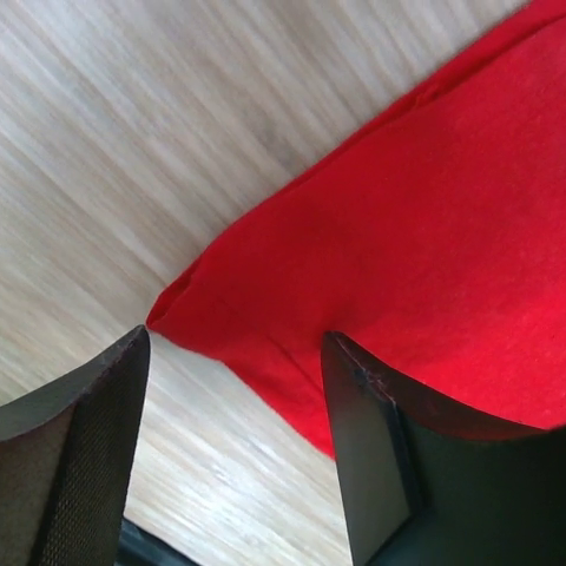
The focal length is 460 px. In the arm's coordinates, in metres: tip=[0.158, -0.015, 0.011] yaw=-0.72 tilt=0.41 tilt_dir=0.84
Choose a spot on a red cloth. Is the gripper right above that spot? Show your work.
Red cloth: pixel (455, 238)
Spot straight below the gripper: (238, 339)
Offset right in the picture ≈ 0.065 m
Offset up in the picture ≈ 0.035 m
Picture right, in the arm's axes = (cos(yaw), sin(yaw)) = (cos(-0.72), sin(-0.72)) = (0.752, -0.659)
Picture up, in the arm's axes = (-sin(yaw), cos(yaw)) = (0.659, 0.752)
Move = offset right × picture right + offset up × picture up = 0.065 × (0.752, -0.659) + 0.035 × (0.659, 0.752) = (0.072, -0.017) m
Target = tip + move = (0.158, -0.015) + (0.072, -0.017) = (0.230, -0.032) m
Distance to move = √(0.072² + (-0.017)²) = 0.074 m
Lined up (within 0.02 m)? 0.074 ≥ 0.02, so no
